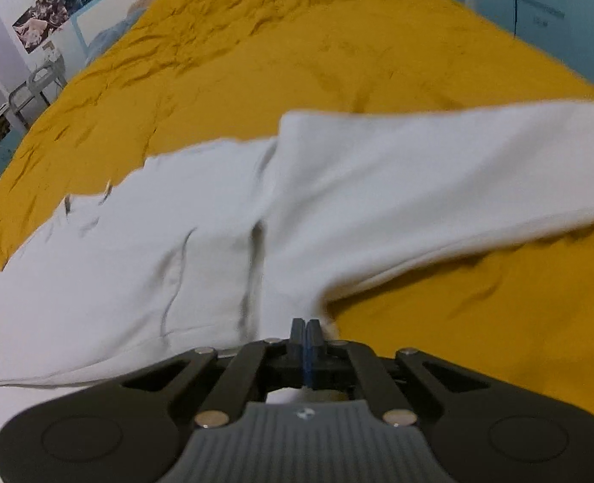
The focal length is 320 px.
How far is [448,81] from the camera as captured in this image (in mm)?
289

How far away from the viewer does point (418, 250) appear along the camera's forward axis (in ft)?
0.522

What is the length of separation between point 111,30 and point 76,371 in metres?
1.481

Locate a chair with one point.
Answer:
(37, 87)

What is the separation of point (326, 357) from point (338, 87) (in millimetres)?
305

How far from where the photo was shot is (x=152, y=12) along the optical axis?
0.973m

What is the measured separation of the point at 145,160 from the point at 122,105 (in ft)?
1.324

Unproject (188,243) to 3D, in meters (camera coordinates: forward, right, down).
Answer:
(0.236, -0.083, 0.001)

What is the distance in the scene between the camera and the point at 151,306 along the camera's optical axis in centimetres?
20.9

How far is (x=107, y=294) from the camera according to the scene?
0.234 metres

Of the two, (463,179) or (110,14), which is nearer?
(463,179)

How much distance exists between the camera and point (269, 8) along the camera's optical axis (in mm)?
743

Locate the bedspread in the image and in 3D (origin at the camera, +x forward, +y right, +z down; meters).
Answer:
[289, 61], at (0.424, -0.012, -0.268)

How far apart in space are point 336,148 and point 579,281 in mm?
183

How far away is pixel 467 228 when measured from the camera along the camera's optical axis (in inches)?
6.35

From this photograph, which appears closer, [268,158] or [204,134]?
[268,158]

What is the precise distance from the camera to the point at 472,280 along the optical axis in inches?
6.00

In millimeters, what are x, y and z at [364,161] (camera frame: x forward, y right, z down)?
(211, 46, -55)

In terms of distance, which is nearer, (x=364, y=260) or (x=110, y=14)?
(x=364, y=260)
